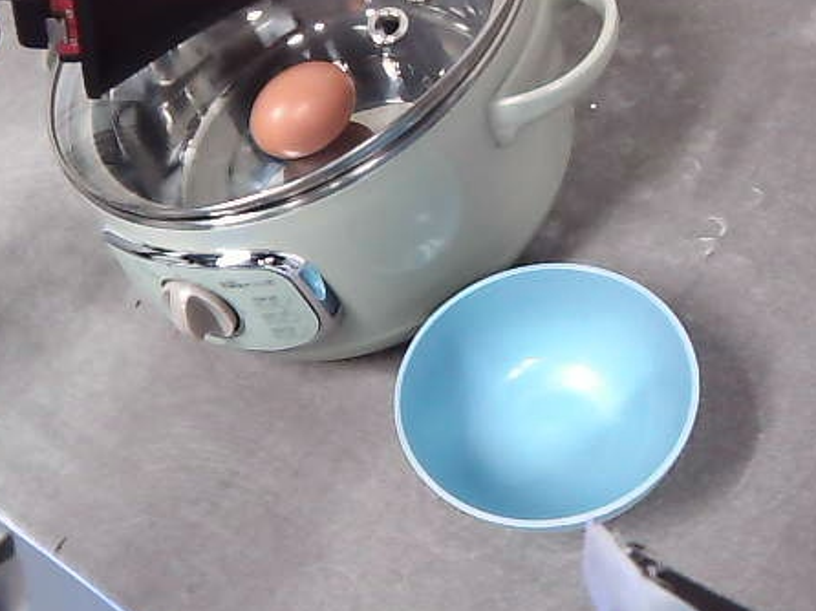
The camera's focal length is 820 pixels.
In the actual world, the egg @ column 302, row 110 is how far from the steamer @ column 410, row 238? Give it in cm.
About 11.4 cm apart.

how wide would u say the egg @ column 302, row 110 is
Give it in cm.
5.3 cm, roughly.

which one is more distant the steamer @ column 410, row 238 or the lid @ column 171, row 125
The lid, I'd say.

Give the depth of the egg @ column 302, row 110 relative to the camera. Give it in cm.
Close to 41.8 cm.

